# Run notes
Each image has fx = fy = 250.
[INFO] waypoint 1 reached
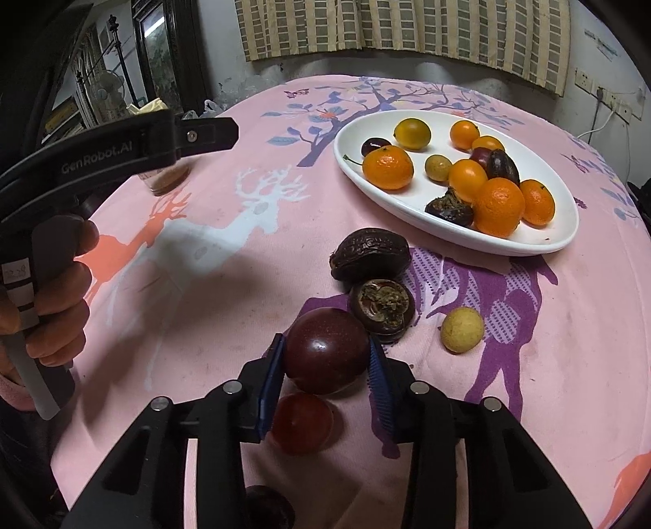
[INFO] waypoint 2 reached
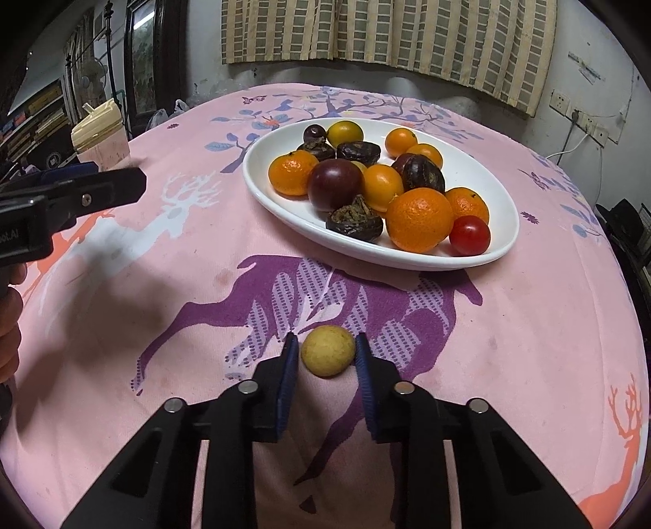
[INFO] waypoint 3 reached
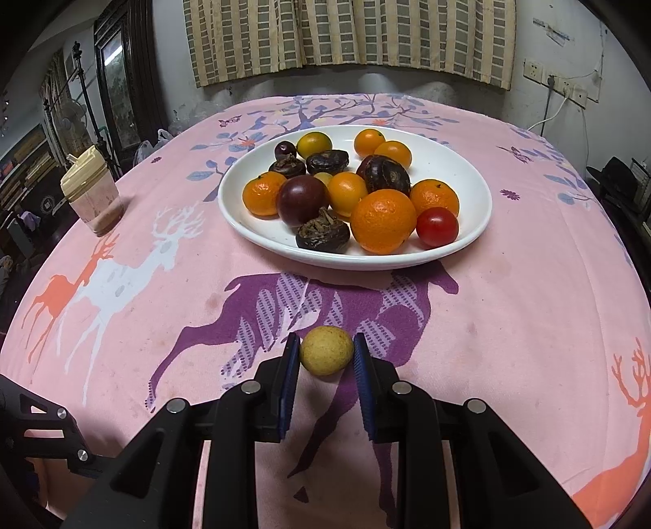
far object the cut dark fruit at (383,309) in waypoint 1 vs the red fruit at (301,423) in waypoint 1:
the cut dark fruit
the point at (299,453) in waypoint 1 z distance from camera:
0.089m
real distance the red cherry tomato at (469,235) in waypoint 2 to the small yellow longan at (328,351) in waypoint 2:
0.115m
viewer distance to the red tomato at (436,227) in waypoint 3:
0.153m
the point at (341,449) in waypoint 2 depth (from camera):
0.096m
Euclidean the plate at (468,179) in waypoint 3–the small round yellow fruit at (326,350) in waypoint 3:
0.218m
